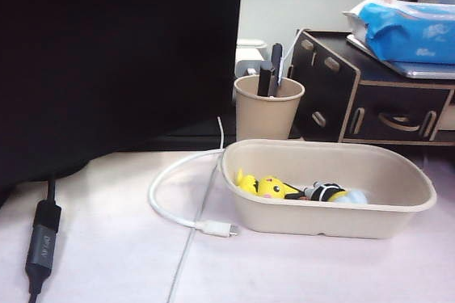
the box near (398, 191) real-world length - 0.174 m
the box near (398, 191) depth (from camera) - 0.353 m
